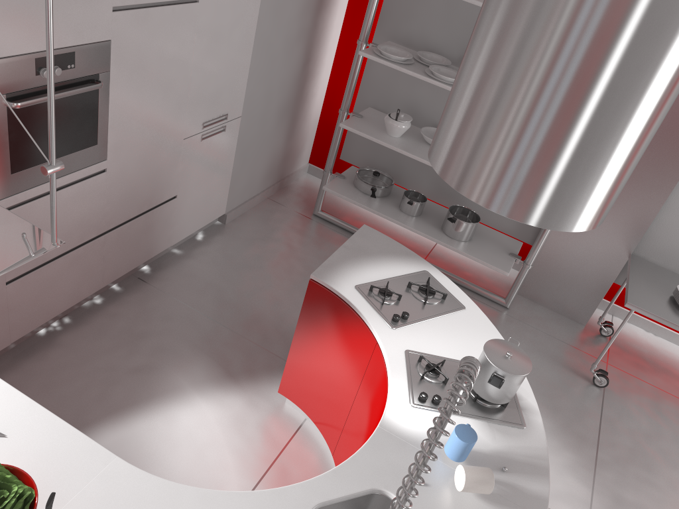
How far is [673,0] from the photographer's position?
144 centimetres

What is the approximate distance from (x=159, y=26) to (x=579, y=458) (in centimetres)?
322

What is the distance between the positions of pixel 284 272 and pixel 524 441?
2.28 m

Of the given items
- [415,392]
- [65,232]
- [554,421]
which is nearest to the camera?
[415,392]

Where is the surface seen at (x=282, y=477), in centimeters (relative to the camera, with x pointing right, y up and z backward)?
(-27, -105, -277)

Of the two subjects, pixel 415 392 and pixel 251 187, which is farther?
pixel 251 187

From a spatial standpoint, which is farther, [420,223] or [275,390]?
[420,223]

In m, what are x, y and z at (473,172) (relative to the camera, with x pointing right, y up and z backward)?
(0.41, 0.25, -1.82)

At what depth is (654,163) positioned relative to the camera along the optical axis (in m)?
3.80

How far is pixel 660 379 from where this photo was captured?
4.17m

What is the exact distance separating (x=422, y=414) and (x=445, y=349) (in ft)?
1.33

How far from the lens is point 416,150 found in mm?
4029

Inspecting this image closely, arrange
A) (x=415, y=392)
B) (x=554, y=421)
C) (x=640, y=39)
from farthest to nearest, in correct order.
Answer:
(x=554, y=421), (x=415, y=392), (x=640, y=39)

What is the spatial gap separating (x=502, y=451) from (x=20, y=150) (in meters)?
2.23

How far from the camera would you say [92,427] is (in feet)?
8.98

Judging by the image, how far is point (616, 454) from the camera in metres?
3.45

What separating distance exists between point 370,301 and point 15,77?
5.47 ft

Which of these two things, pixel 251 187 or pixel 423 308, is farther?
pixel 251 187

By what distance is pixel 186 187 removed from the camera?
370 centimetres

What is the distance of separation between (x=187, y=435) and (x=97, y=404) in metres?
0.46

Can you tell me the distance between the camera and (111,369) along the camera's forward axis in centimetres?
304

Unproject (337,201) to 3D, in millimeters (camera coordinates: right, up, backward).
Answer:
(-14, 464, -5116)

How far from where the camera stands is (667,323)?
138 inches
